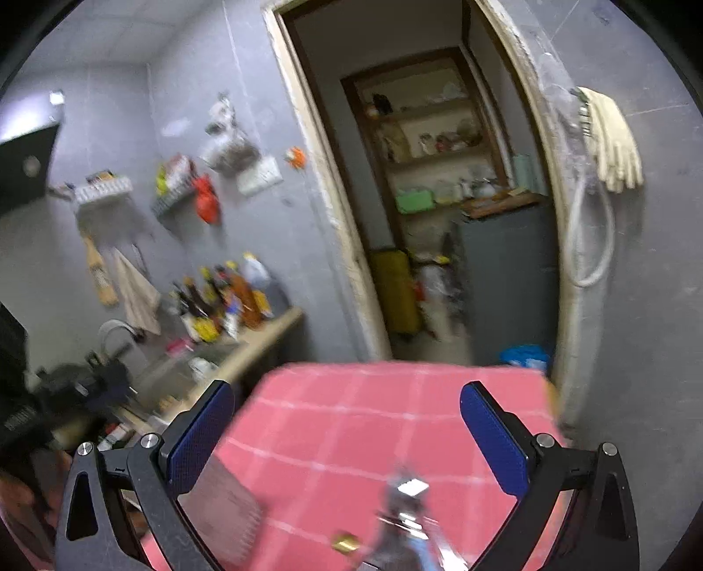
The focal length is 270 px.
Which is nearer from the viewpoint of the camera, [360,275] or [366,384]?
[366,384]

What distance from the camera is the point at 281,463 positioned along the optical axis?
1.098 ft

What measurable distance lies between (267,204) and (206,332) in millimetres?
507

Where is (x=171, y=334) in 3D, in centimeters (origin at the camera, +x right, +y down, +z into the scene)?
(-73.2, 11.8, 94.9)

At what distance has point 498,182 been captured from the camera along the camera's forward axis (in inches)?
43.49

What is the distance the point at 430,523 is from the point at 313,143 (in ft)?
2.956

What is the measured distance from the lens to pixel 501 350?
45.18 inches

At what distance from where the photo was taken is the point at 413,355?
1.735 m

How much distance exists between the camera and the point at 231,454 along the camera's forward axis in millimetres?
362

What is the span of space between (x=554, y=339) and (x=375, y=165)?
1.570 metres

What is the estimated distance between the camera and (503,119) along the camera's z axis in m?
1.163

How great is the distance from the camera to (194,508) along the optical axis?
17.1 centimetres

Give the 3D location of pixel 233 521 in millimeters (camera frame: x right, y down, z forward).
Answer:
(-128, 242, 211)

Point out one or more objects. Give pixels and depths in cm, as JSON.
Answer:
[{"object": "cutlery", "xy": [409, 518], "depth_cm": 21.9}, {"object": "holder", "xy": [224, 505], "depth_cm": 21.1}]

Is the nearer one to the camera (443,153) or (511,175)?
(511,175)

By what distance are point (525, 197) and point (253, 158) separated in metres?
1.129

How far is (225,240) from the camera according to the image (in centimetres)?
95.6

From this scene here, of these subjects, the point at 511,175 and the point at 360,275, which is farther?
the point at 511,175
